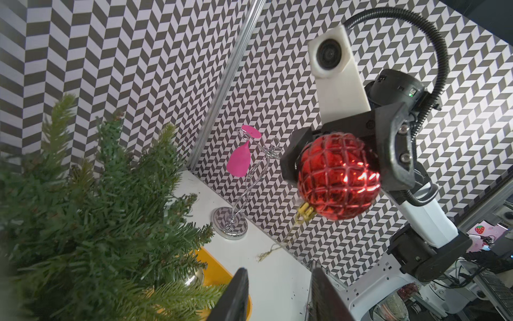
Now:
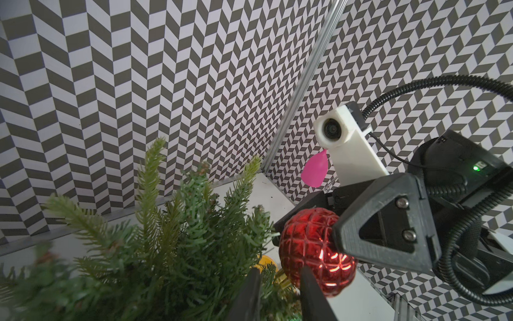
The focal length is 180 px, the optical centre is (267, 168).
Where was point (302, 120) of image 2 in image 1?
[226, 118]
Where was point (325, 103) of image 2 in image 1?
[246, 101]
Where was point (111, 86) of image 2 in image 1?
out of view
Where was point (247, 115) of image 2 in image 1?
[165, 106]
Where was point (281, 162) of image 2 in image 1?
[208, 159]
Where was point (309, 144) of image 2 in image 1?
[234, 141]
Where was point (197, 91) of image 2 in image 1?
[99, 71]
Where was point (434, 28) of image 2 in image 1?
hidden
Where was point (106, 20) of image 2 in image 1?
out of view
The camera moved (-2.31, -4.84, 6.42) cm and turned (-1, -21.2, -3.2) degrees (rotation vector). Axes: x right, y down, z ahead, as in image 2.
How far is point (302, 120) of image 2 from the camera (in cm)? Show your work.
Match in image 1: (226, 118)
Lens distortion: small
With the camera's turn undone = (226, 118) rotated by (1, 21.2, 3.2) degrees = (296, 115)
Parallax in x = 296 - 302 = -6 px, too small to triangulate
Estimated depth ≈ 73.0 cm
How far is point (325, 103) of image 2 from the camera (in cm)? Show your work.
Match in image 1: (246, 101)
Lens distortion: small
With the camera's turn undone = (246, 101) rotated by (1, 21.2, 3.2) degrees = (318, 96)
Parallax in x = 318 - 325 = -7 px, too small to triangulate
Estimated depth ≈ 66.3 cm
